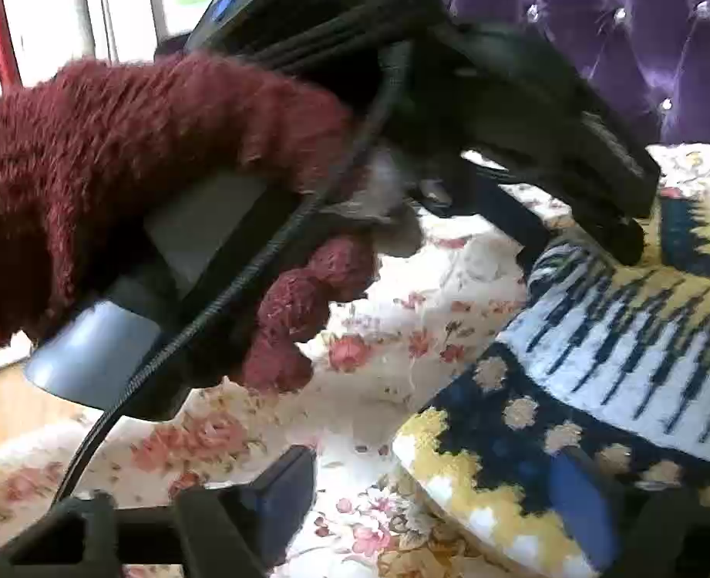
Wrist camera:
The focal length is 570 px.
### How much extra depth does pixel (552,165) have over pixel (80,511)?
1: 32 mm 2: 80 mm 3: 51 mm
2

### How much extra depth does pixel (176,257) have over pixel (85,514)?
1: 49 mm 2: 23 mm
1

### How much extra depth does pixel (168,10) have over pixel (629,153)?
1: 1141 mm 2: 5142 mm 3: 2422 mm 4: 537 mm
4

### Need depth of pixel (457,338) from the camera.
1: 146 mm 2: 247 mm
2

